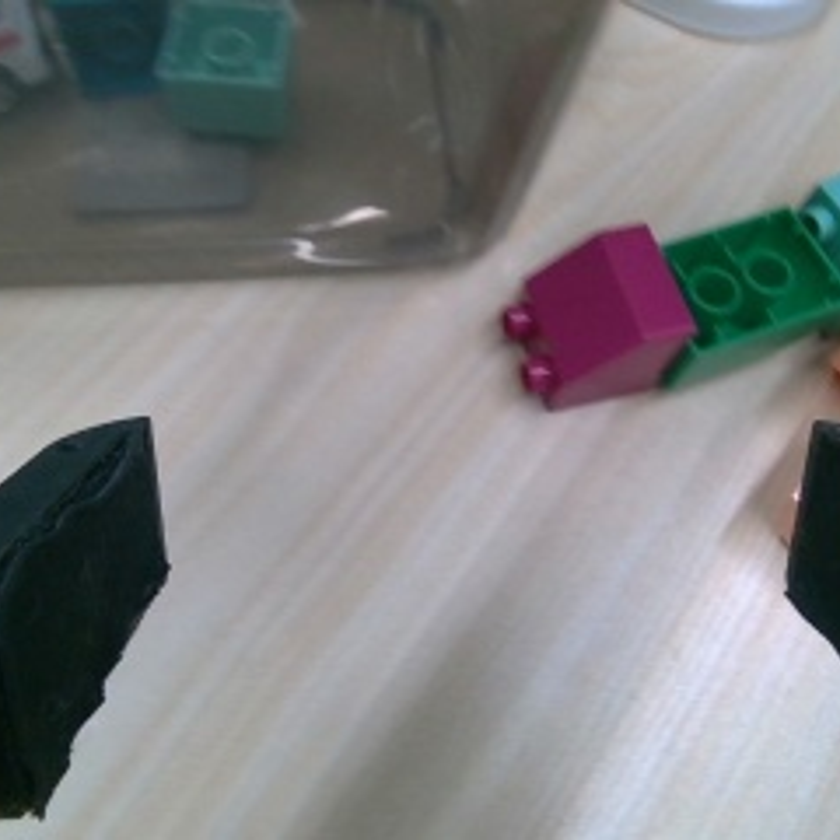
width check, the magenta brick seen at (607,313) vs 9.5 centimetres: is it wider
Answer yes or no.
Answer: no
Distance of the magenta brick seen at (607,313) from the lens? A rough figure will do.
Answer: 7 inches, roughly.
